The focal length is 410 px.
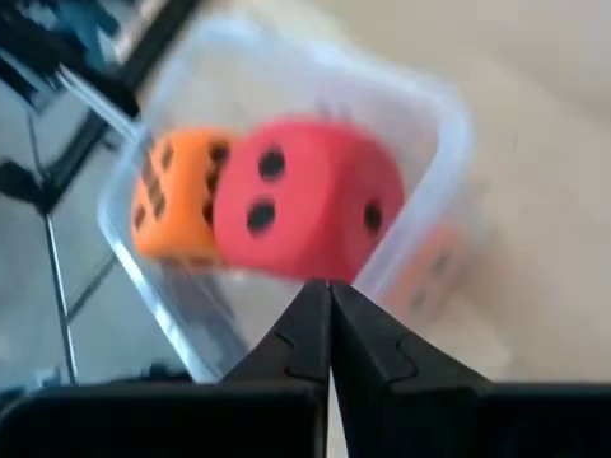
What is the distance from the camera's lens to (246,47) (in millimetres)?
529

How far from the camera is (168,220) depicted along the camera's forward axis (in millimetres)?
235

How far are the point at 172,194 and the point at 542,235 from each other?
9.38 inches

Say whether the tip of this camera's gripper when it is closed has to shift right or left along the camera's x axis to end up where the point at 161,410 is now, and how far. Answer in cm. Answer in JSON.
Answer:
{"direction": "left", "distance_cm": 1.9}

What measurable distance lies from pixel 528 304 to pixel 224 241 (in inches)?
7.91

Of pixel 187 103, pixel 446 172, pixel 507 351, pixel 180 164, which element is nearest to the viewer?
pixel 446 172

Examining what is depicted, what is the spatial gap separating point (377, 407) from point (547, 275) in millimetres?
249

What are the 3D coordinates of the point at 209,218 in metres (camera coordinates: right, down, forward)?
(-0.056, -0.006, 0.237)

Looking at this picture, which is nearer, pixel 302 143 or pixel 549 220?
pixel 302 143

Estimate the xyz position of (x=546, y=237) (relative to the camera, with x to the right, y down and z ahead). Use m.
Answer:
(0.158, 0.005, 0.275)

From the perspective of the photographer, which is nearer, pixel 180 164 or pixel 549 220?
pixel 180 164

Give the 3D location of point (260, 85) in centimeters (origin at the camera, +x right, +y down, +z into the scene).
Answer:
(-5.4, -17.1, 49.1)

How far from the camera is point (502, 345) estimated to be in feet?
0.901

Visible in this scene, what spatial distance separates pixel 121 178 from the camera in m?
0.333

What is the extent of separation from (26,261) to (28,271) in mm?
115

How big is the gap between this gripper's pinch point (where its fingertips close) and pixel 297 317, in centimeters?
3.0

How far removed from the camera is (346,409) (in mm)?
86

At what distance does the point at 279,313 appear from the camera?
0.387 metres

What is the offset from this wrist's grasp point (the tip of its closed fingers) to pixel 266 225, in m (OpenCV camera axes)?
(-0.025, -0.019, 0.084)

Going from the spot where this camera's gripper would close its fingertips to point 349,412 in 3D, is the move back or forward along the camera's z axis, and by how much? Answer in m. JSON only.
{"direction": "back", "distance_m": 0.025}

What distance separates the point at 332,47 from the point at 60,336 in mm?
2612

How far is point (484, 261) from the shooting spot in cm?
29.4

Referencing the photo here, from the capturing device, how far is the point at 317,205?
7.35 inches

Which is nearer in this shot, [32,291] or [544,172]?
[544,172]

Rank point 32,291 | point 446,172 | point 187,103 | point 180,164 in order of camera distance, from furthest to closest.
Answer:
point 32,291 → point 187,103 → point 180,164 → point 446,172

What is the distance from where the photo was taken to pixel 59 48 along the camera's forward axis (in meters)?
0.594

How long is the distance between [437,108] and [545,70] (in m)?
0.169
